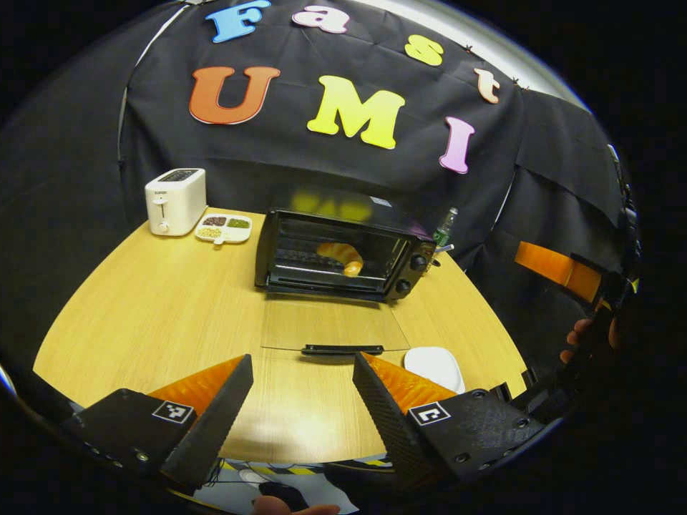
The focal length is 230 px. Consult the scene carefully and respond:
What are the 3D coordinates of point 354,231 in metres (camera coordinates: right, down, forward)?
(0.021, -0.053, 0.410)

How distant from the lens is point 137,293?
0.993 feet

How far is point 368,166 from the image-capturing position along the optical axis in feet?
2.651

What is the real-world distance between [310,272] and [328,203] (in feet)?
0.531

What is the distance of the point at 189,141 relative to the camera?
57.8 cm

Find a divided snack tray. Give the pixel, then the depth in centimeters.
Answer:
(224, 227), 56.7 centimeters

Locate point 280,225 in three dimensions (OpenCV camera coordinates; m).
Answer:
(-0.105, -0.062, 0.372)

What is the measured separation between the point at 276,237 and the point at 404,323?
1.115ft

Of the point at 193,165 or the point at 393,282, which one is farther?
the point at 193,165

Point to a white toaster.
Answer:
(176, 201)

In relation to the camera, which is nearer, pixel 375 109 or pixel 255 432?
pixel 255 432

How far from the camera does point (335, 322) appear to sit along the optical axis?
428 mm

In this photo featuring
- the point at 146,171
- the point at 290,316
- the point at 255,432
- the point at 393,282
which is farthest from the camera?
the point at 146,171

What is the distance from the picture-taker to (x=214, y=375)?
0.097 metres

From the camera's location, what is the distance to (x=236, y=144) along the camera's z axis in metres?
0.650

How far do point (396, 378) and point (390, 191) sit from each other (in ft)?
2.848

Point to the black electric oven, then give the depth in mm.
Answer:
(347, 254), 481 mm

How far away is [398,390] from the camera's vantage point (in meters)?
0.096

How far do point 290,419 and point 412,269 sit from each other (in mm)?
380

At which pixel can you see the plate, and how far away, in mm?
[435,366], 376 mm

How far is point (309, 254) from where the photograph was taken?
0.495m

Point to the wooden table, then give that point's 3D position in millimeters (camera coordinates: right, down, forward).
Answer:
(162, 314), at (-315, 114, 297)
